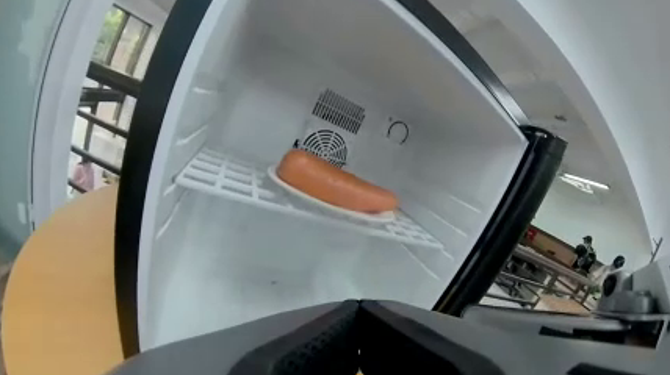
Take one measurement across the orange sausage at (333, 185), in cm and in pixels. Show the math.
Actual size ≈ 12.8 cm
Endpoints: (282, 161), (385, 210)
Apparent size = √((385 - 282)² + (210 - 161)²) = 114 px
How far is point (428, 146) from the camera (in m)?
0.414
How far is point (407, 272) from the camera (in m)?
0.369
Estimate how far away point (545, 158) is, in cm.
26.0
